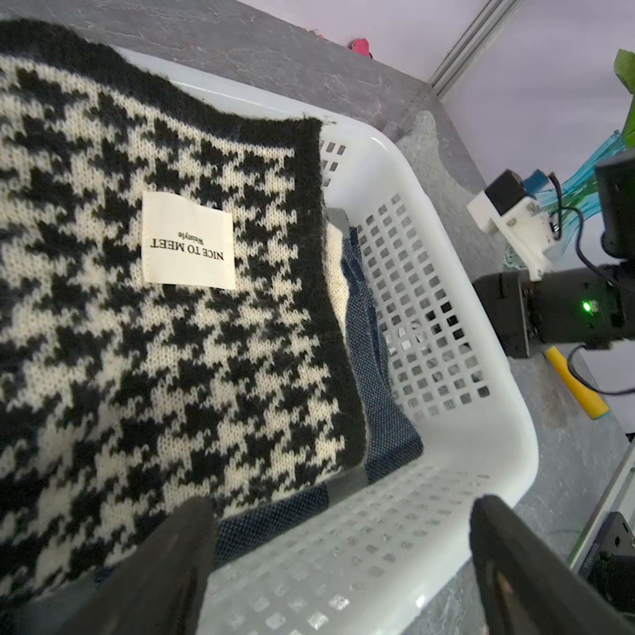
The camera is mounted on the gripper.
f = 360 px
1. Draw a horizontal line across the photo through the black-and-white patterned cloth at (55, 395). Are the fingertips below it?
Yes.
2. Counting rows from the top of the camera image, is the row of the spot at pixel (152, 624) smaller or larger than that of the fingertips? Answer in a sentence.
The row number is larger for the spot at pixel (152, 624).
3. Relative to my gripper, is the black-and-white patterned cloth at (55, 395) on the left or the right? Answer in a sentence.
To grasp the black-and-white patterned cloth at (55, 395), the jaws have to slide left.
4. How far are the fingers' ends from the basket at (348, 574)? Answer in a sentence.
The straight-line distance between the gripper tips and the basket at (348, 574) is 9.6 cm.
